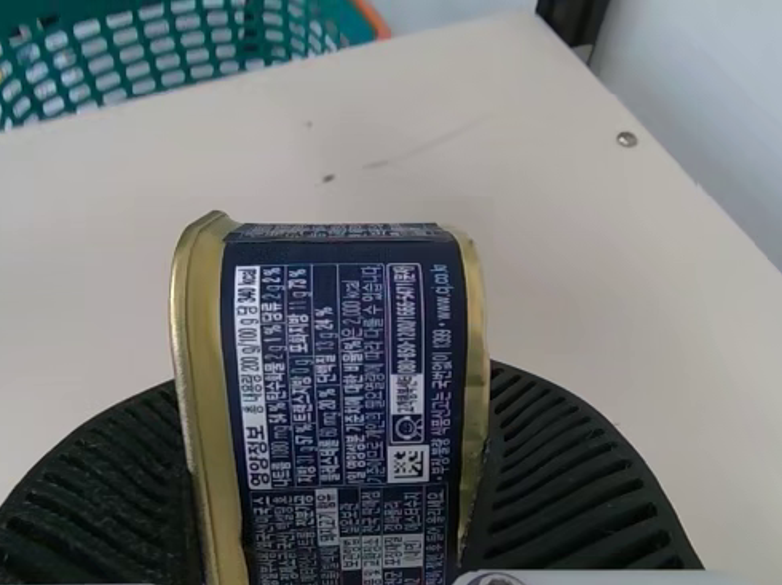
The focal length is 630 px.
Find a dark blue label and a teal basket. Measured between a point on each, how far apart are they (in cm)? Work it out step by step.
Dark blue label: pixel (347, 325), depth ≈ 9.0 cm
Teal basket: pixel (19, 56), depth ≈ 58.4 cm
Offset across the image ≈ 45.2 cm
Depth offset = 58.4 − 9.0 = 49.4 cm
Total distance = √(offset across the image² + depth offset²) = √(45.2² + 49.4²) = 67.0 cm
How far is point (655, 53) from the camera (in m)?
0.45
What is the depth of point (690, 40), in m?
0.42
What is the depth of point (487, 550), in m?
0.08
